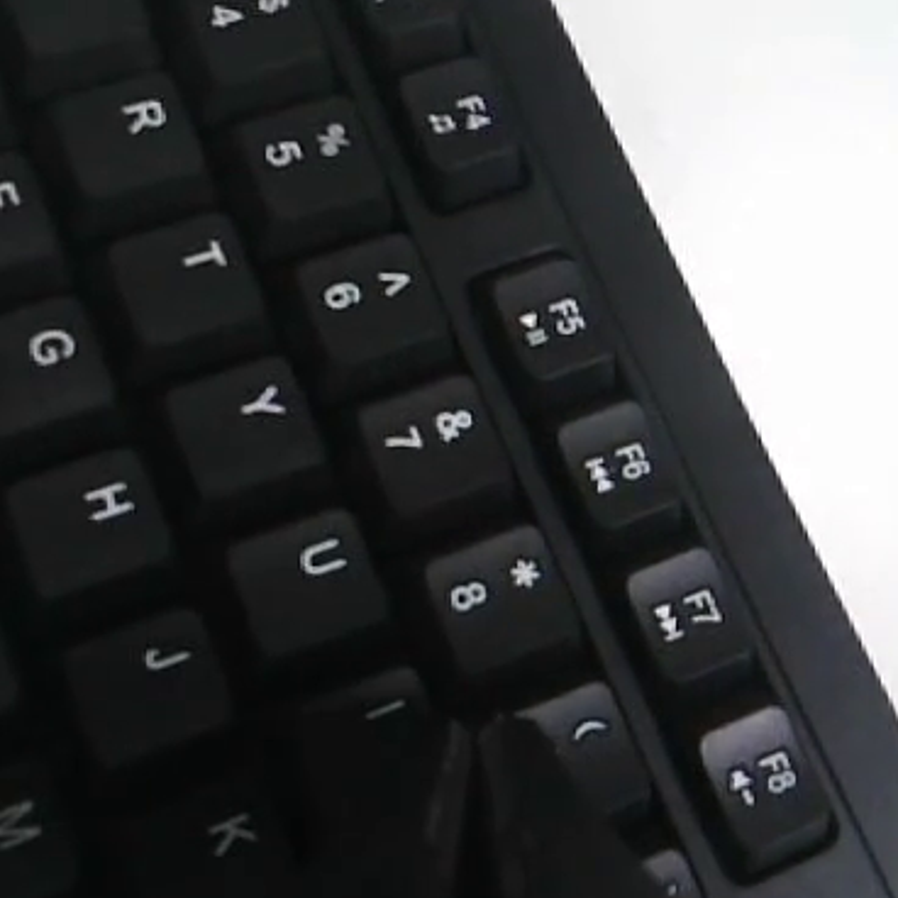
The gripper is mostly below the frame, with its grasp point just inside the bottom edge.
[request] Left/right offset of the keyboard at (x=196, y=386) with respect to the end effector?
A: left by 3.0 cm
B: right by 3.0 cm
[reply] A
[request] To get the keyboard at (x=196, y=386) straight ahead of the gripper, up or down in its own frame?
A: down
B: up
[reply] B
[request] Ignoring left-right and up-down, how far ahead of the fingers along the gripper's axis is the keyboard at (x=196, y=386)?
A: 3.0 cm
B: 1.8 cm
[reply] A
